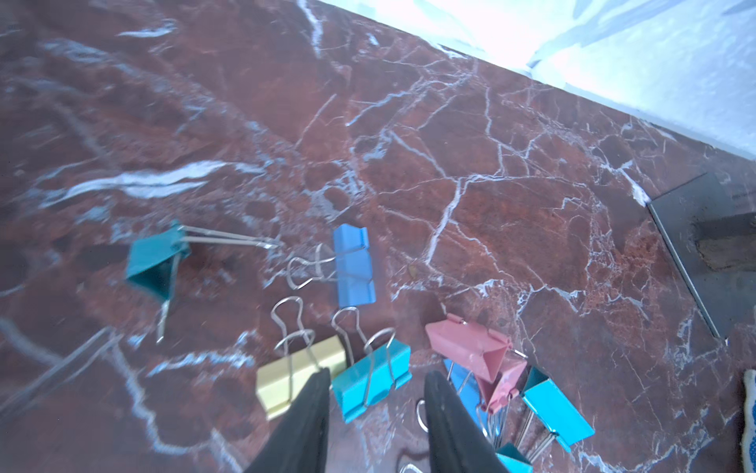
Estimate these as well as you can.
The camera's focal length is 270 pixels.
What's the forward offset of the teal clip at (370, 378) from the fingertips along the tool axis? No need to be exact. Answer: 4 centimetres
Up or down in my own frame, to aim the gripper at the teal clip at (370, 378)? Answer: down
